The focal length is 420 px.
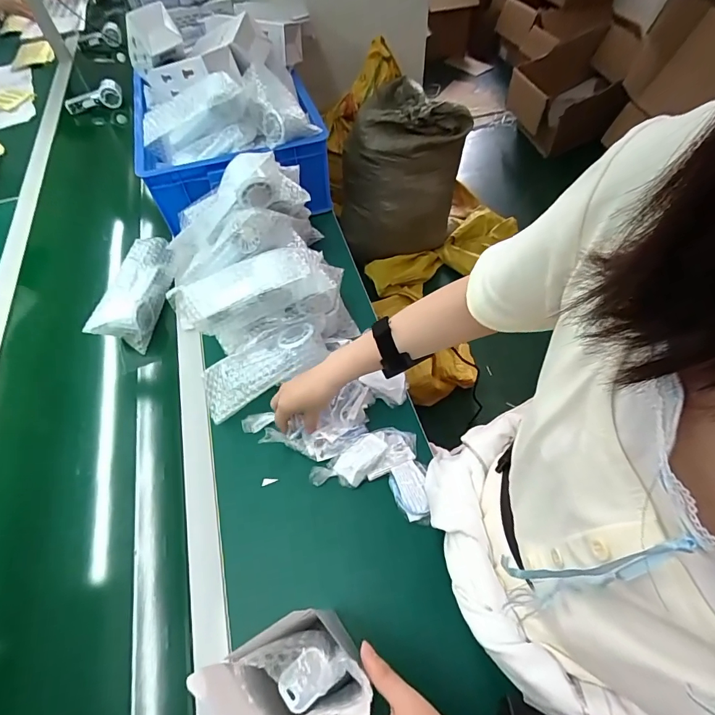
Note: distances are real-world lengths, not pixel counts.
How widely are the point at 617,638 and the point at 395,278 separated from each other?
4.961 ft

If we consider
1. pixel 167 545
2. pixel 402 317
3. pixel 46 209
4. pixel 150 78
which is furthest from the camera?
pixel 46 209

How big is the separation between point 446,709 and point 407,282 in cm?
144.5

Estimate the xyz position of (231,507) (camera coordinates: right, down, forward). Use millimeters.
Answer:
(-166, 197, 548)

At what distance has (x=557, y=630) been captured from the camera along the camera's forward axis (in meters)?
0.279

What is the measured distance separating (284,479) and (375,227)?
4.197 ft

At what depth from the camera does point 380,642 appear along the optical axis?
0.464m

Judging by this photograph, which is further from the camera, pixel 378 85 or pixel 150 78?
pixel 378 85

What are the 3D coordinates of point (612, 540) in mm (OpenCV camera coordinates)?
(136, 98, 222)

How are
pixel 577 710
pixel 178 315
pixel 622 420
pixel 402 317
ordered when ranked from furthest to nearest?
pixel 178 315, pixel 402 317, pixel 577 710, pixel 622 420

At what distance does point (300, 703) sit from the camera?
1.021 feet

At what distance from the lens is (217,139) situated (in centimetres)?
73.5

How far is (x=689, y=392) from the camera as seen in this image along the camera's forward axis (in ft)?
0.620

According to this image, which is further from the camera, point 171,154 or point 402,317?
point 171,154

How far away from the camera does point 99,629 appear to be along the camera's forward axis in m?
0.810

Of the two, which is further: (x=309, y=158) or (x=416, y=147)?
(x=416, y=147)

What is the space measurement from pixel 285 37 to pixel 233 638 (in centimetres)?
104.2

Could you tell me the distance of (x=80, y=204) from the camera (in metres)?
1.507

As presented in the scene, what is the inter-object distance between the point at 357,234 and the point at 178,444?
1213 millimetres

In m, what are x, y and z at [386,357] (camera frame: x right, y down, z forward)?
(0.034, 0.000, 0.486)

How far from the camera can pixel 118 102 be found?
3.931ft

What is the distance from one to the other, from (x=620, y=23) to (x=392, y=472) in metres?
2.693

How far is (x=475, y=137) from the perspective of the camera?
87.85 inches
